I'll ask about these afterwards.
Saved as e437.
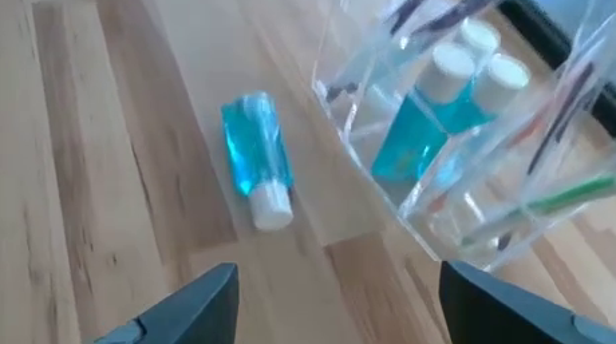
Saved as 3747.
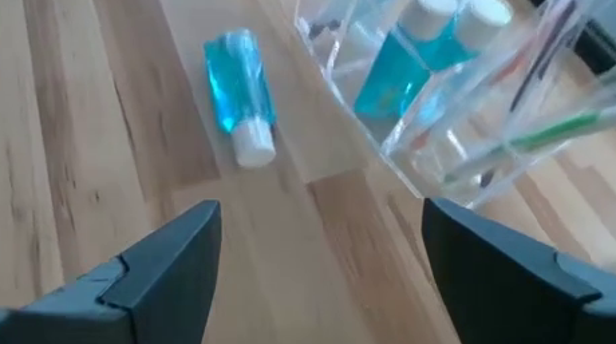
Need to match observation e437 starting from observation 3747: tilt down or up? up
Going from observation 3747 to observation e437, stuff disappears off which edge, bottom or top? bottom
